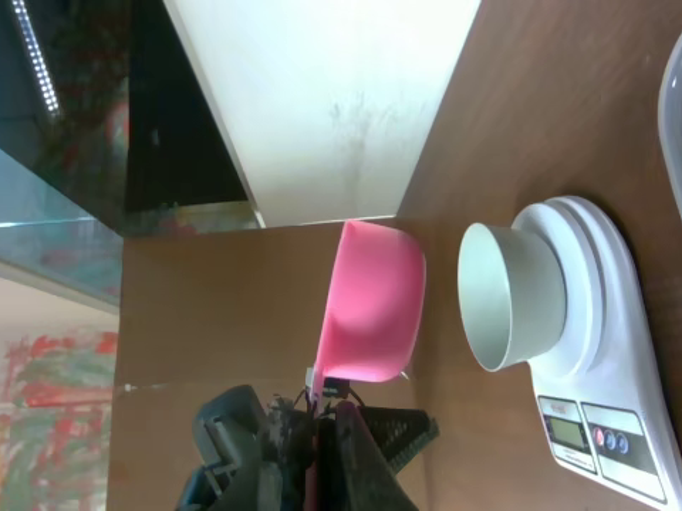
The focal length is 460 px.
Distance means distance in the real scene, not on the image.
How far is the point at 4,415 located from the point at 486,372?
2459 millimetres

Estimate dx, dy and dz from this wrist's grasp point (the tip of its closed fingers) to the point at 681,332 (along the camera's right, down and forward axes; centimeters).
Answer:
(21.0, 1.2, 19.0)

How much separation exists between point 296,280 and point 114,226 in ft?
1.80

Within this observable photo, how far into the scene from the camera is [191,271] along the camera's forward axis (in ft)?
4.07

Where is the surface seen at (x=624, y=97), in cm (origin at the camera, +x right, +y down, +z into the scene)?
(19.4, -10.9, 32.1)

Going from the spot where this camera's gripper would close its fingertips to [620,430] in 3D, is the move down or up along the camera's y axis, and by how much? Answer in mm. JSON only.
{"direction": "down", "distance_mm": 84}

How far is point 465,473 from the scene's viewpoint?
30.03 inches

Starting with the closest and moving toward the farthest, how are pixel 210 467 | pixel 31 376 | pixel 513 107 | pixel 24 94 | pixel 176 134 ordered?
pixel 210 467
pixel 513 107
pixel 176 134
pixel 24 94
pixel 31 376

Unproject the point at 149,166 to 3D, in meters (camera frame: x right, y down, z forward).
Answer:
(-0.559, -0.260, 1.324)

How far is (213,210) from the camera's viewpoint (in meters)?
1.29

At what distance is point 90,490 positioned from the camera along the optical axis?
2.07 m

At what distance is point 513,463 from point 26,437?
240.5 centimetres

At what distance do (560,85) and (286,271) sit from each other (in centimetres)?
91.9

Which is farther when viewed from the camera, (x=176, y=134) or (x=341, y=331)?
(x=176, y=134)

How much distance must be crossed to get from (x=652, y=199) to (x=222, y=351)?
1.06 meters

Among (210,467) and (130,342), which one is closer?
(210,467)

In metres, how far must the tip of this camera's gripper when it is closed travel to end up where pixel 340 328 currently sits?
0.03

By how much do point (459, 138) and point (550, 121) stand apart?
259mm

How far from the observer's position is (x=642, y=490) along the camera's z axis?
30.4cm

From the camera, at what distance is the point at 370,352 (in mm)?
113

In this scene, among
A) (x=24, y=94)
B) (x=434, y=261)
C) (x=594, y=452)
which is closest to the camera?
(x=594, y=452)

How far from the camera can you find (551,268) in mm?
337

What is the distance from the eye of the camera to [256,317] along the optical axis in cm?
120.5

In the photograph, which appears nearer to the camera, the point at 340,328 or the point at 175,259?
the point at 340,328

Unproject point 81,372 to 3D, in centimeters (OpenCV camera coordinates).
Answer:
(-127.5, 57.6, 220.8)

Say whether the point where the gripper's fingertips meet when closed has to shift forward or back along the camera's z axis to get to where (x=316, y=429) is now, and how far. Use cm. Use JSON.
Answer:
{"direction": "back", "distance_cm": 1.7}

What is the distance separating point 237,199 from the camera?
1.29m
